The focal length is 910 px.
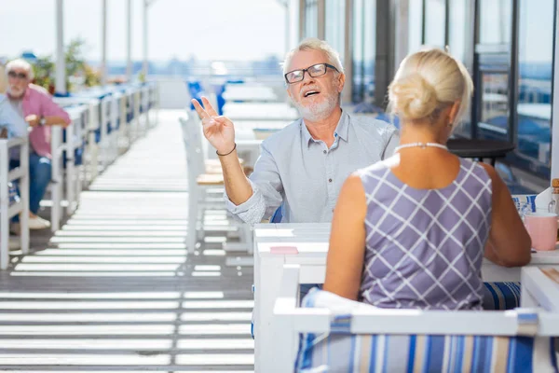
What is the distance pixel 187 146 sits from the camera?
195 inches

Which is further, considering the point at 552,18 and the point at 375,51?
the point at 375,51

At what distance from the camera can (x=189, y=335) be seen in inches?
137

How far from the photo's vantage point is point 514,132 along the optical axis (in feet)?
16.8

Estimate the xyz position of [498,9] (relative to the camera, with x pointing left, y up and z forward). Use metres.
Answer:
(-1.31, 1.05, 5.40)

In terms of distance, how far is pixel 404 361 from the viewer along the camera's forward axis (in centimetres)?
132

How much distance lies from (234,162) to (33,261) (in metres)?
2.98

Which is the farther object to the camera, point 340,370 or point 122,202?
point 122,202

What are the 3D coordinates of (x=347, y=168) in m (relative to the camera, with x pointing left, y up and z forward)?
(-0.18, 0.05, 2.39)

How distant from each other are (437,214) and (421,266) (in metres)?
0.09

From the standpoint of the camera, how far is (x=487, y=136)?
573cm

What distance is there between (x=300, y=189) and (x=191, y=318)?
1490mm

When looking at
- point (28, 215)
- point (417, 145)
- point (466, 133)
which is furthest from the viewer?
point (466, 133)

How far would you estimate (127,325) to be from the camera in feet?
11.8

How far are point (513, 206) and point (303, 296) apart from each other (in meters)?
0.59

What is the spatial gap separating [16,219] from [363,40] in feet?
18.7

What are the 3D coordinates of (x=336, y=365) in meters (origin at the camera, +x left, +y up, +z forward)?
(-0.08, -0.26, 1.32)

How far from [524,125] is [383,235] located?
3637mm

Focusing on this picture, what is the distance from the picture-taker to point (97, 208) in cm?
668

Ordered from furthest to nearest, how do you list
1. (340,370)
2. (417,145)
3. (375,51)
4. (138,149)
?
(138,149), (375,51), (417,145), (340,370)

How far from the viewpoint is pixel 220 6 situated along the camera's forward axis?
146ft

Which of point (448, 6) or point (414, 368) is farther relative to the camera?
point (448, 6)

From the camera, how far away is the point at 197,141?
5.29 metres
